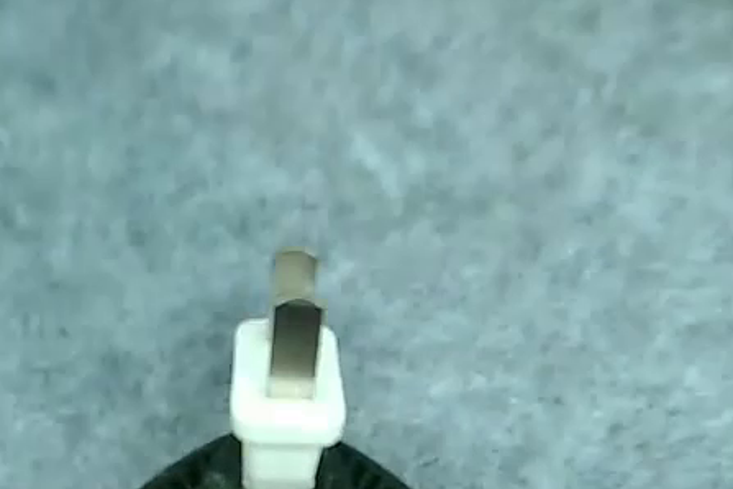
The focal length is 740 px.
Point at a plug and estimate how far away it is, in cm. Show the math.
Location: (289, 394)
Edges: (231, 416), (345, 404)
Apparent size = sqrt((345 - 231)**2 + (416 - 404)**2) = 115 px
Real size ~ 1.5 cm
Distance from the camera = focal length * real size / apparent size = 740 * 1.5 / 115 = 9.7 cm
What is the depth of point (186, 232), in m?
0.115
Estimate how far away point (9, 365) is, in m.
0.125
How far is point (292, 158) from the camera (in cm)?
11.0
